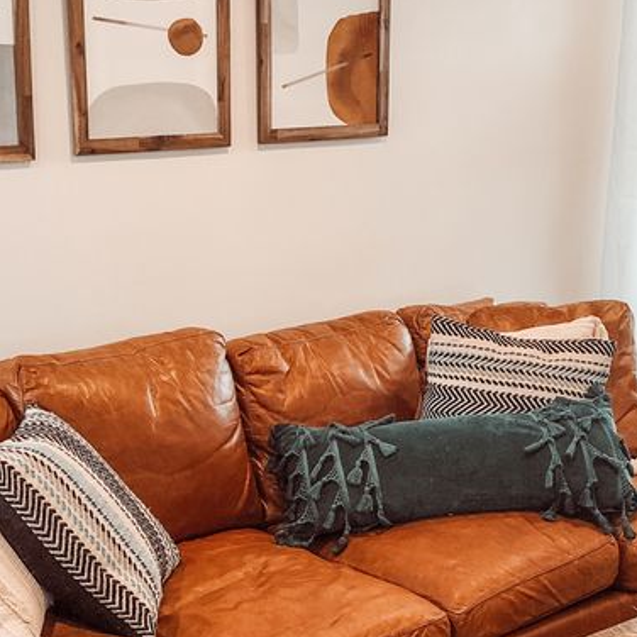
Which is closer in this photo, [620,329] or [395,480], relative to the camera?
[395,480]

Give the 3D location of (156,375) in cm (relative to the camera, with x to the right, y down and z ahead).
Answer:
(-38, 13, 325)

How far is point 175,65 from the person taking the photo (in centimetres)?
364

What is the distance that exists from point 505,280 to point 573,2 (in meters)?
0.94

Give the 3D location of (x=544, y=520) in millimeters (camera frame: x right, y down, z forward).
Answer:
(551, 493, 3342)

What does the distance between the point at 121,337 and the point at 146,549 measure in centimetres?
94

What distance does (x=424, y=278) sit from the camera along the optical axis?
4381 mm

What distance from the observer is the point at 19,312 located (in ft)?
11.4

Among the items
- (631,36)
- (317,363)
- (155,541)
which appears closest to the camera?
(155,541)

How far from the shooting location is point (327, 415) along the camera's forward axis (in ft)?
11.6

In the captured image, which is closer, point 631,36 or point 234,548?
point 234,548

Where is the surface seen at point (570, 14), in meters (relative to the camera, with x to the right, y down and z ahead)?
(0.83, -1.00, 4.64)

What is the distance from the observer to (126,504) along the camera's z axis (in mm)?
2888

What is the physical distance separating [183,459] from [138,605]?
0.57 m

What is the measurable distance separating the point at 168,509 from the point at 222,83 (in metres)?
1.19

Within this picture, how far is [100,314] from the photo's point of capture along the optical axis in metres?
3.63

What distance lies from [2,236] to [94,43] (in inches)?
20.9

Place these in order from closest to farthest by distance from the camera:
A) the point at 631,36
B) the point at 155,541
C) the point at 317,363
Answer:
the point at 155,541 → the point at 317,363 → the point at 631,36

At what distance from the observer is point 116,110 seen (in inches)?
140

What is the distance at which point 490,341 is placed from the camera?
369cm

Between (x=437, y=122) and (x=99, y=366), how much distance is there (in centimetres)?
160

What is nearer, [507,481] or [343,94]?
[507,481]

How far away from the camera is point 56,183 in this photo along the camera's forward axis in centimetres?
349
